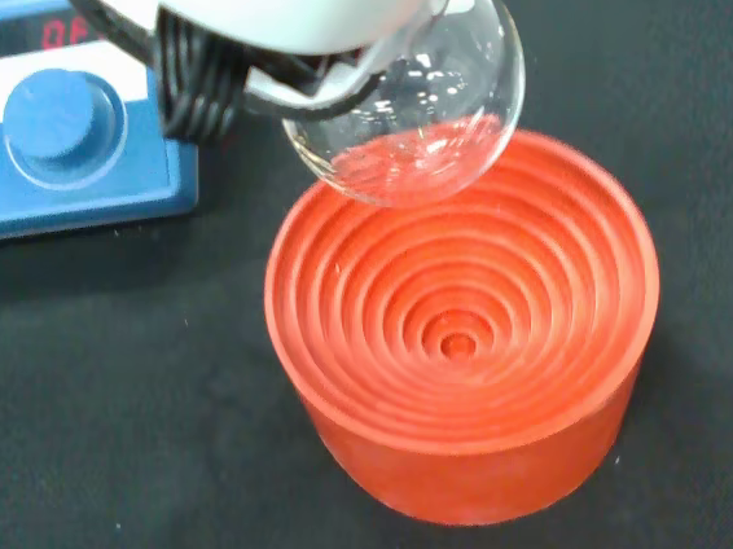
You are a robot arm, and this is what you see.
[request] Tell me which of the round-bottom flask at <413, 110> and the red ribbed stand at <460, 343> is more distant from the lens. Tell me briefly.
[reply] Looks like the red ribbed stand.
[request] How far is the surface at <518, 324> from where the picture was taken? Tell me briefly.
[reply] I'd say 0.214 m.
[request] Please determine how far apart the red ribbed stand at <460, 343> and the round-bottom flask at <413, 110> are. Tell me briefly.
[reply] About 0.084 m, straight-line.
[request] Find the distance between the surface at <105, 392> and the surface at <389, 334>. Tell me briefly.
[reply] Around 0.094 m.
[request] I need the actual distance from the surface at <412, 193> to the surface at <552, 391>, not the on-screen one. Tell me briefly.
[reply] It's about 0.056 m.
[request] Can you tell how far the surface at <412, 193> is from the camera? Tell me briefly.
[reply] The surface at <412, 193> sits about 0.172 m away.
